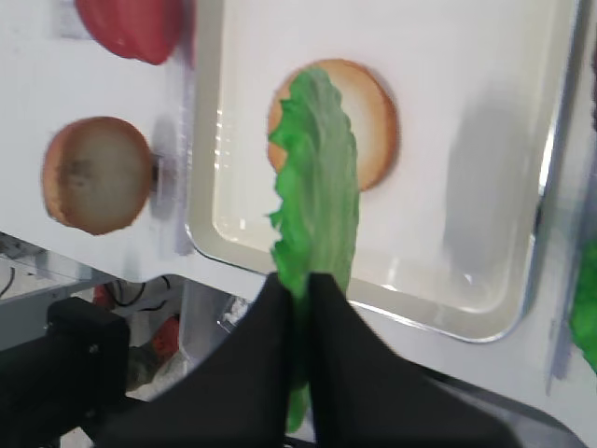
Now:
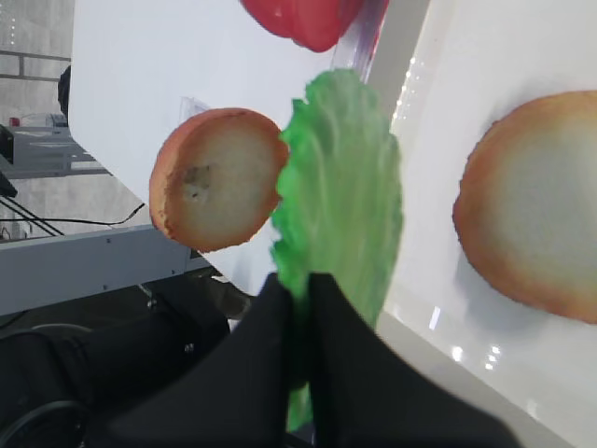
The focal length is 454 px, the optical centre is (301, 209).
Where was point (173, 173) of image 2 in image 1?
[60, 165]
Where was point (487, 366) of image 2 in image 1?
hidden
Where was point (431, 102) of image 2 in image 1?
[241, 89]
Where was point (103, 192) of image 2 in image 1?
out of view
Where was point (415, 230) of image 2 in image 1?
[252, 178]
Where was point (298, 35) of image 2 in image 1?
[138, 52]
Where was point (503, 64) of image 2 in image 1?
[276, 56]
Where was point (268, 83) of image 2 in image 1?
[123, 105]
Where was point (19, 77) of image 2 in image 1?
out of view
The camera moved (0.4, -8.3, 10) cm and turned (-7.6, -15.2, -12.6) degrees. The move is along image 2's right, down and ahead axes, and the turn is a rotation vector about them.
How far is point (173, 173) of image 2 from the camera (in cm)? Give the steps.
Same point in image 1: (60, 165)
Lens distortion: small
Without the rotation = (60, 165) rotated by (7.6, 15.2, 12.6) degrees = (213, 74)
Disparity in y = 74 - 173 = -99 px
Pixels from centre = 74 - 209 = -135 px
Depth = (focal length × move down - pixels from centre × move ahead) / disparity = (454 × (-8.3) - (-135) × 10) / (-99) = (-3768.2 - (-1350)) / (-99) = -2418.2 / (-99) = 24.4 cm
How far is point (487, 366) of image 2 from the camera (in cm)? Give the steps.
Same point in image 1: hidden, so can't triangulate
Estimated depth ≈ 23.7 cm
